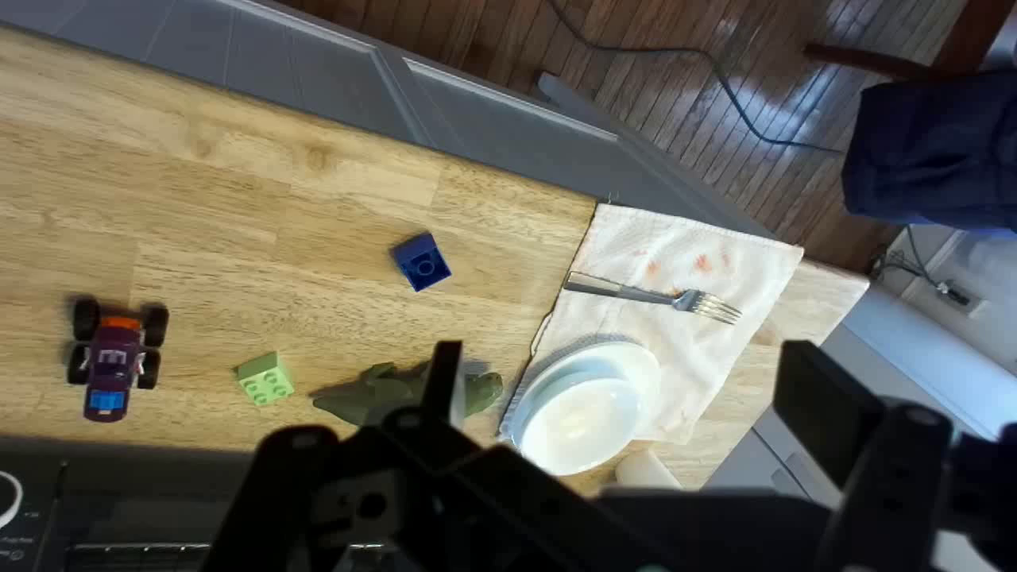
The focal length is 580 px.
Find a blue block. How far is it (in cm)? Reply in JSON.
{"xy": [422, 261], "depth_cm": 44.6}
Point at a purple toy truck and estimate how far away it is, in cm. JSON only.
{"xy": [113, 361], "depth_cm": 39.1}
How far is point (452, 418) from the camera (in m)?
0.129
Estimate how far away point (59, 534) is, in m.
0.443
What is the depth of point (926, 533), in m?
0.078
